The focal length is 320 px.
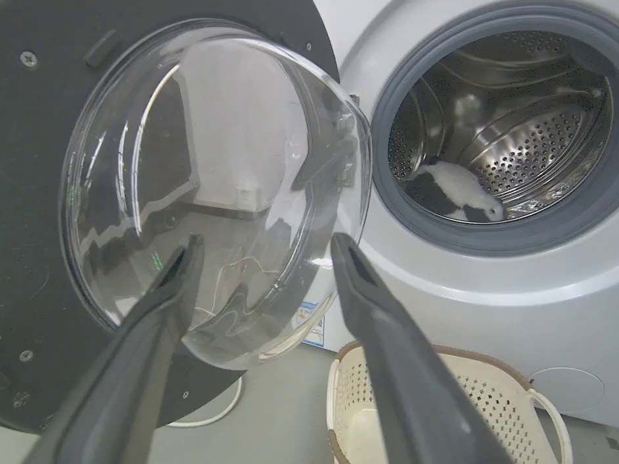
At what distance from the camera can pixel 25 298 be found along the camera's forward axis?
0.169 metres

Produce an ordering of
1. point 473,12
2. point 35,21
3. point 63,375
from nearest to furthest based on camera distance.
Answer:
point 35,21 < point 63,375 < point 473,12

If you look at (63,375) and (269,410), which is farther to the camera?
(269,410)

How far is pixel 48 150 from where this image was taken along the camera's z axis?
16.4cm

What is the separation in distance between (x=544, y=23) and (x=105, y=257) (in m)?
0.509

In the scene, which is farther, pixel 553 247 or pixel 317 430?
pixel 317 430

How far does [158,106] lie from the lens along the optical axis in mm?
196

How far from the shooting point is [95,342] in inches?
8.04

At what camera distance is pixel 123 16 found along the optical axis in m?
0.183

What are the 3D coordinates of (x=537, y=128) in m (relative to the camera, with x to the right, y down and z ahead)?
(0.497, -0.227, 0.733)

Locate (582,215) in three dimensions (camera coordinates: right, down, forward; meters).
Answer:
(0.369, -0.023, 0.463)

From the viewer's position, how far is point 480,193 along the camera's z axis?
2.296ft

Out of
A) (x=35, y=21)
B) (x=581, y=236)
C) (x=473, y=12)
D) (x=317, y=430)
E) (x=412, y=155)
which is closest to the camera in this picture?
(x=35, y=21)

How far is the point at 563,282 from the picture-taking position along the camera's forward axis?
50.7 centimetres

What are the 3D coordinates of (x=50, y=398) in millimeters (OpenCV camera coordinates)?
(-171, 111, 190)

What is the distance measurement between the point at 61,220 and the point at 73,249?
0.020 m

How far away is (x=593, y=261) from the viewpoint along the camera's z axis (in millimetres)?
483

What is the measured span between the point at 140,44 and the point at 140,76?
0.023 metres

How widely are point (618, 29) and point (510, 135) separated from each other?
43.1cm

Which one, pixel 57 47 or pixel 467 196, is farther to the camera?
pixel 467 196

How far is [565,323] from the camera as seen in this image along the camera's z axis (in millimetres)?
519

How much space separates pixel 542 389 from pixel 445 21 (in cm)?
61.4

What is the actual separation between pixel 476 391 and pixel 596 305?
23.1 centimetres
